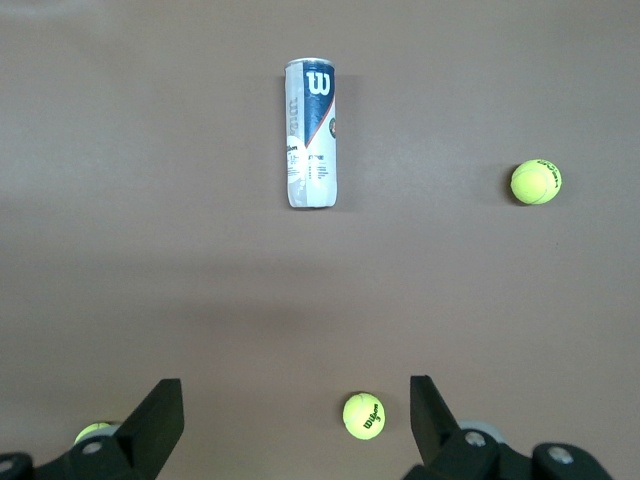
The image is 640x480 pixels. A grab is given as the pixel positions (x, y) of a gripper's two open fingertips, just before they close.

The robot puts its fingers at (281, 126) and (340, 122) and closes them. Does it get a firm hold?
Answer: Yes

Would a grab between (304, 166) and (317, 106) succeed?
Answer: No

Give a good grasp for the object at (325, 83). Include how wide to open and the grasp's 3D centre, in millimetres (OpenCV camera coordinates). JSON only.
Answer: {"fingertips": [[281, 137], [341, 135]], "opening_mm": 90, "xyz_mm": [-17, -156, 576]}

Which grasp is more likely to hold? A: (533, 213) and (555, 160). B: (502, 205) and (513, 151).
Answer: A

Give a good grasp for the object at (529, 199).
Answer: [[531, 153], [533, 211]]

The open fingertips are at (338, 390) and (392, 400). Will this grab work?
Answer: No

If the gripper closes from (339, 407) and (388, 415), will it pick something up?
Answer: Yes

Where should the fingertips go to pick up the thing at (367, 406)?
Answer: [[337, 414], [390, 412]]

